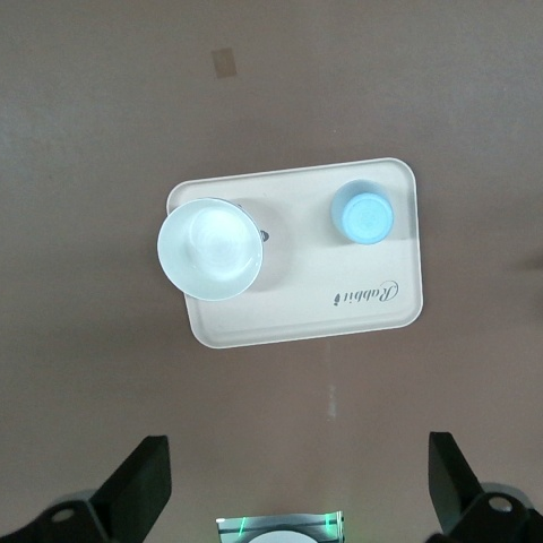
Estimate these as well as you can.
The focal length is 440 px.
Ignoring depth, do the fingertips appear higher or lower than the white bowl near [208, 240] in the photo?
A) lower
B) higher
A
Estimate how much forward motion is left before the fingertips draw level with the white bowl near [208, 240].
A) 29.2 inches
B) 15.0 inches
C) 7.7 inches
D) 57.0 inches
B
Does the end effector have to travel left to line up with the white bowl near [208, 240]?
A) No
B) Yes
B
